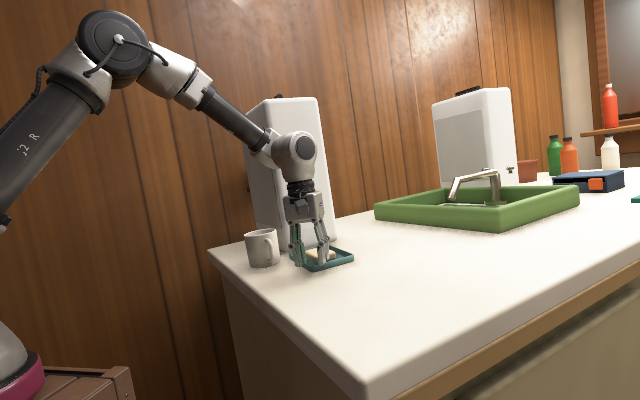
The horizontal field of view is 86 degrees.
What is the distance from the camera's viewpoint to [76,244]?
1178 millimetres

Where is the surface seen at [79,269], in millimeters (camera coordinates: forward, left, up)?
(1183, 829, -239)

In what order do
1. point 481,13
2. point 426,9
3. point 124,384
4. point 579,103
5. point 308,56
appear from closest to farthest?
point 124,384, point 308,56, point 426,9, point 481,13, point 579,103

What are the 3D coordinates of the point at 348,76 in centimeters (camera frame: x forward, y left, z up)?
(167.3, -13.9, 60.2)

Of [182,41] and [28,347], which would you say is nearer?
[28,347]

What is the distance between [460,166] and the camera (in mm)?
1566

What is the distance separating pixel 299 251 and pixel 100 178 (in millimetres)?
855

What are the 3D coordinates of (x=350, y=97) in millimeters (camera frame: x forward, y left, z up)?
(1680, -149, 502)

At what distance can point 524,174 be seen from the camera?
5.785 feet

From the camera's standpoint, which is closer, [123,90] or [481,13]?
[123,90]

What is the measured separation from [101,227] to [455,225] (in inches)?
46.68

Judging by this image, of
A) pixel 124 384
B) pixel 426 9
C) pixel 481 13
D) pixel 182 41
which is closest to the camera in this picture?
pixel 124 384

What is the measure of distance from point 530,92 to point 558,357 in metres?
2.282

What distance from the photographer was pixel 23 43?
110.5 centimetres

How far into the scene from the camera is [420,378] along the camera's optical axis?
16.86 inches

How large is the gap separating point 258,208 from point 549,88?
7.841 ft

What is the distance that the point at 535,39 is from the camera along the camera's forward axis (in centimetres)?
236.7

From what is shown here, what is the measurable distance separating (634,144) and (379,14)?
1.837 metres

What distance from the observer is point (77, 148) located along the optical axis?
1.175 m

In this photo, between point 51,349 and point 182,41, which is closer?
point 51,349

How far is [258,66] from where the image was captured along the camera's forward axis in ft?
4.804

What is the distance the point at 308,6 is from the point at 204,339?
1513 millimetres

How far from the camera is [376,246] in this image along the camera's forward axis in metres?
0.964
